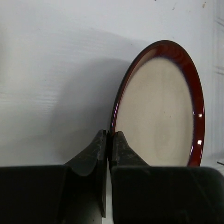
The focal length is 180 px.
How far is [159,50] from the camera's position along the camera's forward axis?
0.177m

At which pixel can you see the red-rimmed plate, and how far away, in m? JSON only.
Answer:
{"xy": [160, 109], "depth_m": 0.199}

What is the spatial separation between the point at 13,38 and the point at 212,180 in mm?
202

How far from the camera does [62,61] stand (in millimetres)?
202

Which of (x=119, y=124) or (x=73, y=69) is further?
(x=73, y=69)

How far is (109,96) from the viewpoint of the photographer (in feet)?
0.759

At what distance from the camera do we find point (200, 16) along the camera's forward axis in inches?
13.57

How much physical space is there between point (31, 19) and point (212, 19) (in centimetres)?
35.5

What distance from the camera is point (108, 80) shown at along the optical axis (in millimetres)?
231

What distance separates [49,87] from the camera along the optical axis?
194 millimetres

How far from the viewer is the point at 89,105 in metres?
0.216

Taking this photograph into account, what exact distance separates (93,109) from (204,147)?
24.0 cm

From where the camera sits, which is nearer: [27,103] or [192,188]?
[192,188]

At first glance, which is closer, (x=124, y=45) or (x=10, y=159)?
(x=10, y=159)

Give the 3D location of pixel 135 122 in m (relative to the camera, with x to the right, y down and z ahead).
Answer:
(0.022, 0.010, 0.171)

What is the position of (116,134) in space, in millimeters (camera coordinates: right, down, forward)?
(3, 17, 133)

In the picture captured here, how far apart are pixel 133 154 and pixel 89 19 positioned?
18.7 cm

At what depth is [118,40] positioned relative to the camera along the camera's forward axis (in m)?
0.241
